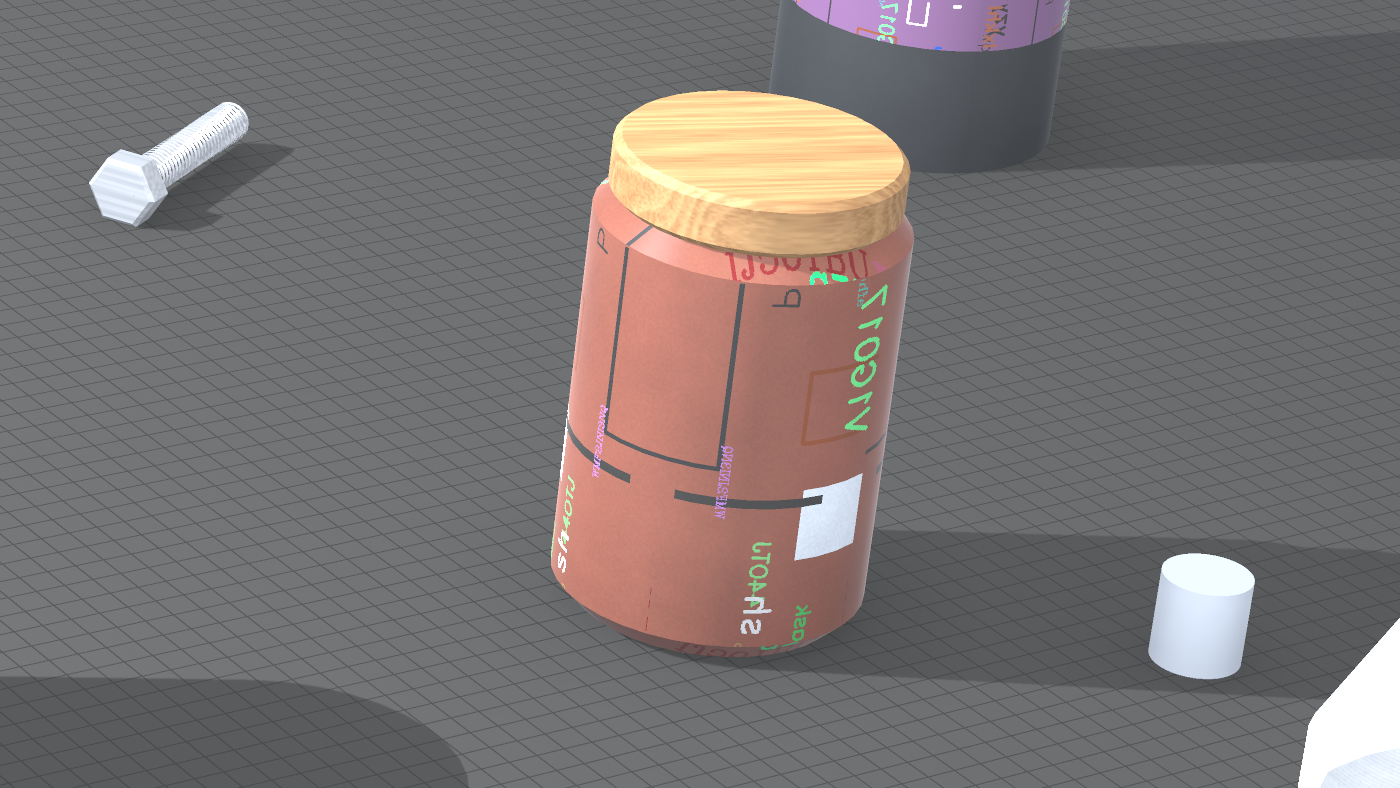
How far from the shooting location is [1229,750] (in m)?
1.621

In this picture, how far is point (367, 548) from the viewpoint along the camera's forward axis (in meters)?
1.669

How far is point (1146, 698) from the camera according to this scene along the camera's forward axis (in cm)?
164.2

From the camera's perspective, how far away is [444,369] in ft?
5.826

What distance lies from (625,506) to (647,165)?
89mm

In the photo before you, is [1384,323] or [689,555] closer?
[689,555]

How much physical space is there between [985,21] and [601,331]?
13.66 inches

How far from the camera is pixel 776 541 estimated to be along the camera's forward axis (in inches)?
63.71

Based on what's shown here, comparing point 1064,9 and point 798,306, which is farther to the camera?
point 1064,9

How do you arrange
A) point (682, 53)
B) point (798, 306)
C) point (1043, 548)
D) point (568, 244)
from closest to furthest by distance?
point (798, 306)
point (1043, 548)
point (568, 244)
point (682, 53)

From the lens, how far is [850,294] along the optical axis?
159.6cm

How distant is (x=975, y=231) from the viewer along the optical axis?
6.262 ft

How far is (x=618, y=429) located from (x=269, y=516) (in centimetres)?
11.5

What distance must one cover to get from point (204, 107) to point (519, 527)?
0.932ft

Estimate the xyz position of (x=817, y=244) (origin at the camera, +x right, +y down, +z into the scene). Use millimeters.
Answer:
(29, -37, 1588)

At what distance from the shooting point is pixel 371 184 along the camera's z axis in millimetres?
1888

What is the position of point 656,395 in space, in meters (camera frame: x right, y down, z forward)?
(-0.011, 0.000, 1.605)
